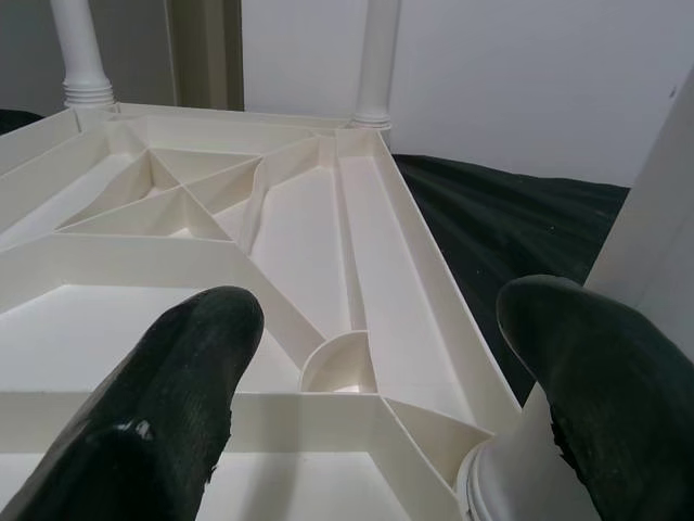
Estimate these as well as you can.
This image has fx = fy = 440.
Could you estimate how far the spot at pixel (98,165) is from the camera in centimetres?
Approximately 39.3cm.

What's the spatial distance between the spot at pixel (504,479) and the spot at pixel (23,212) in centimetres?
32.0cm

Tell me if the spot at pixel (23,212) is nearer to the camera than 20cm. Write 1 for yes and 0 for no.
0

Please tell me the depth of the spot at pixel (155,370) as seen from the camera. (Unit: centimetres)
That's 6.3cm.

Estimate the distance that separates the spot at pixel (635,499) and the spot at pixel (588,140). (Unit: centimetres)
Approximately 50.3cm.

How far are the spot at pixel (599,304) and the spot at pixel (155,370) from each other in centimetres?
It comes to 7.4cm.

How far is the spot at pixel (635,499) from me, looking through this camera in centimetres?
6.1cm.

